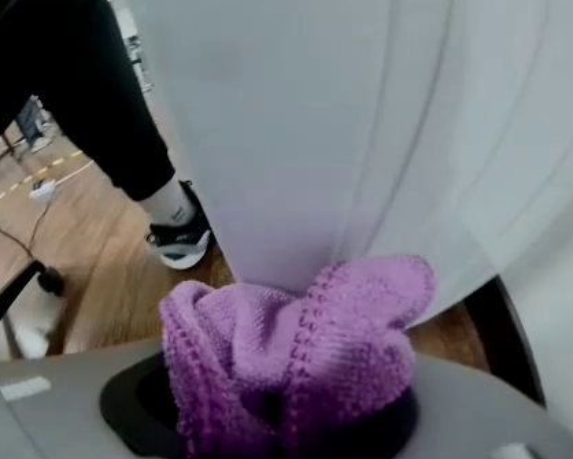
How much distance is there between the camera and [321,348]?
57 millimetres

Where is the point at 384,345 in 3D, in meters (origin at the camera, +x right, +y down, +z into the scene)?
(0.029, 0.034, 0.054)

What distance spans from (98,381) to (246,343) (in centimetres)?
4.9

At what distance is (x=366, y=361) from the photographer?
53 millimetres

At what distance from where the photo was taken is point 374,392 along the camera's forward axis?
0.049 metres

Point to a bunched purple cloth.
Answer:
[299,341]

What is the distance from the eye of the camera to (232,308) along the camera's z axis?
6.7cm

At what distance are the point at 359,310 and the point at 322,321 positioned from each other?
12 mm

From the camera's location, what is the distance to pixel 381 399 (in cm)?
4.8

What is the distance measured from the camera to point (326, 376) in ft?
0.176

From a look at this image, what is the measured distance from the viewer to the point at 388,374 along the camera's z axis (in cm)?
5.0

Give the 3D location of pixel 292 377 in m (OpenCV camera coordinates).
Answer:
(0.003, 0.044, 0.054)

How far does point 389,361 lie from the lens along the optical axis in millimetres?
52

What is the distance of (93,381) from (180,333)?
0.032 metres
